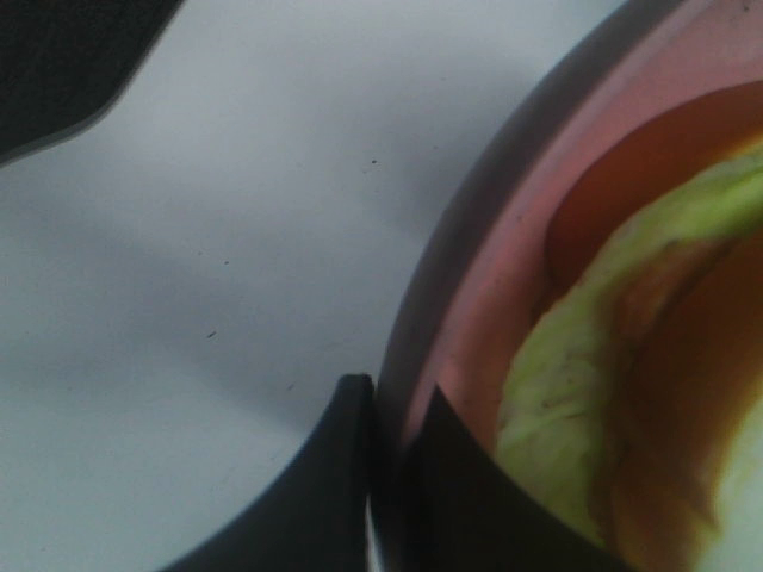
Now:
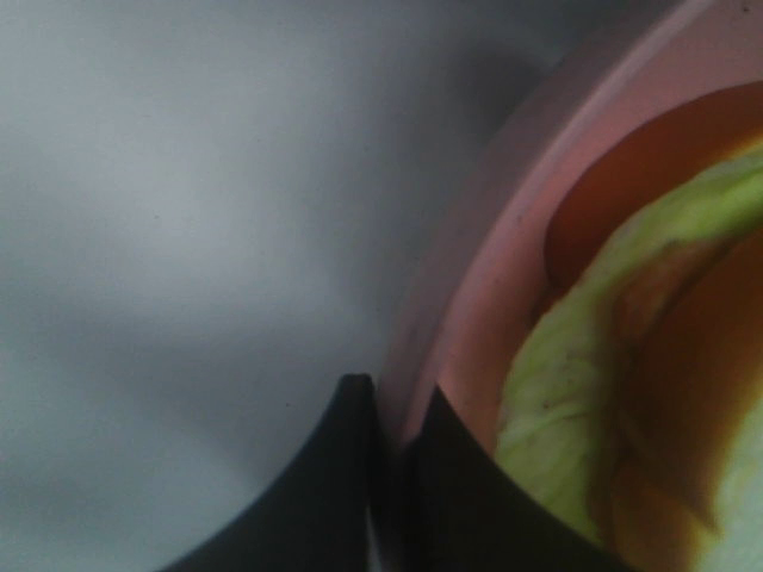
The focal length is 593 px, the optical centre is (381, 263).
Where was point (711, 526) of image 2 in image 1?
moved
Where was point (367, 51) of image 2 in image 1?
out of view
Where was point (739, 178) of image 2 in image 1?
moved
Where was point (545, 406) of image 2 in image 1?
moved
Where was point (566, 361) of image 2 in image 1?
moved
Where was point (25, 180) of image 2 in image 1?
hidden
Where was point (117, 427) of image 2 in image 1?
hidden
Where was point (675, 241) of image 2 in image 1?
moved
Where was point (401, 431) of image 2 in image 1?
on the gripper
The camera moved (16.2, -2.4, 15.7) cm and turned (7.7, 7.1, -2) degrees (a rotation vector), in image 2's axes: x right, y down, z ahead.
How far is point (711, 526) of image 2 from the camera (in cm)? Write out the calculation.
Match in image 1: it moved, so can't triangulate
Estimated depth ≈ 9.6 cm
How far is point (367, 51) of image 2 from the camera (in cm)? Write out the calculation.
Match in image 1: out of view, so can't triangulate
Estimated depth ≈ 20.3 cm
